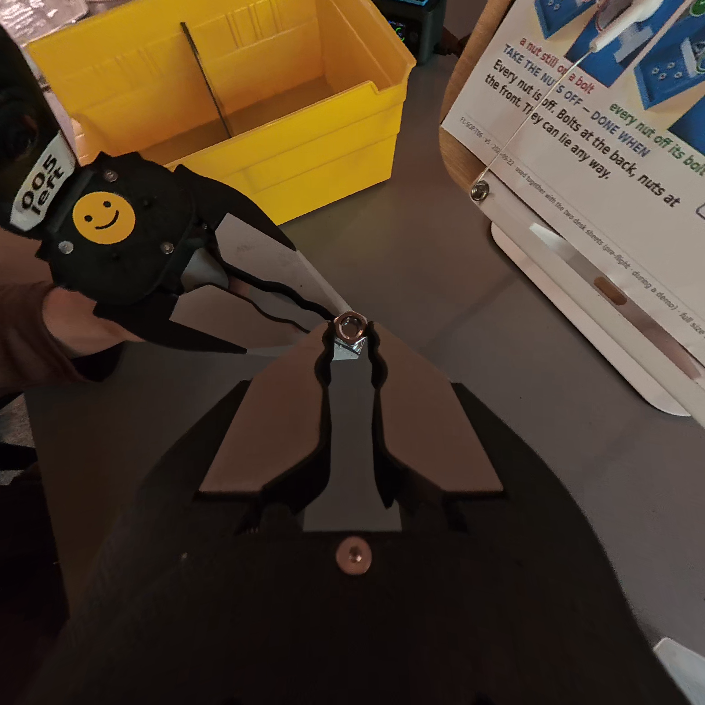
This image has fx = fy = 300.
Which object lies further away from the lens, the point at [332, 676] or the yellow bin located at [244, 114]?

The yellow bin located at [244, 114].

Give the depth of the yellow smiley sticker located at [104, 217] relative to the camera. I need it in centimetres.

Approx. 14 cm.

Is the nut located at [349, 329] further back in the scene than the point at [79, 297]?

No.

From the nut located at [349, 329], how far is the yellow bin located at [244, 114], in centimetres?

Approx. 37 cm.

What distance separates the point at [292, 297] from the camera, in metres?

Approx. 0.17 m.

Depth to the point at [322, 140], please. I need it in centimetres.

Approx. 23 cm.

